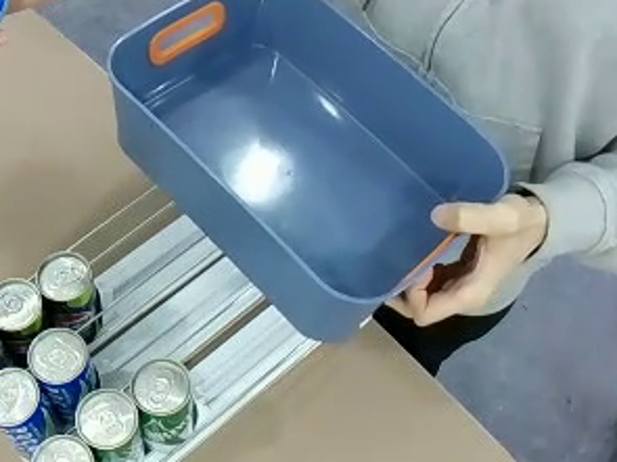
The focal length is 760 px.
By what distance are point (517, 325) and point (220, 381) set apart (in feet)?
4.20

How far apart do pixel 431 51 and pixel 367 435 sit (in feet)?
1.25

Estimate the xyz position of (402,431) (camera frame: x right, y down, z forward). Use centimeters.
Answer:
(10.1, 20.3, 75.4)

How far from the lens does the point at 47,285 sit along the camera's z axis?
2.141ft

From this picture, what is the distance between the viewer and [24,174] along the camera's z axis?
33.42 inches

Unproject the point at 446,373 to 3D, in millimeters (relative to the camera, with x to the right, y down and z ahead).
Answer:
(337, 333, 1767)

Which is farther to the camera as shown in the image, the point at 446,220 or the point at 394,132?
the point at 394,132

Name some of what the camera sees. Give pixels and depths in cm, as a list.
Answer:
- dispenser (195,325): 77.6 cm

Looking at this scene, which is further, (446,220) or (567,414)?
(567,414)

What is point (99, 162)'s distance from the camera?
0.87 metres

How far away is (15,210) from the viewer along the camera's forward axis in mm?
824

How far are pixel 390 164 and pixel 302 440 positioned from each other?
287 mm

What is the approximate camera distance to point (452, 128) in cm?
60.5

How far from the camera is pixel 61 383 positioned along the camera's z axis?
58.8 centimetres

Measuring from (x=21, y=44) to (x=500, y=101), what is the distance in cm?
64.8

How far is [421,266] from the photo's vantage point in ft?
1.80

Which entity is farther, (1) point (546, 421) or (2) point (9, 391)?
(1) point (546, 421)

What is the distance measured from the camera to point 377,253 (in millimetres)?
624
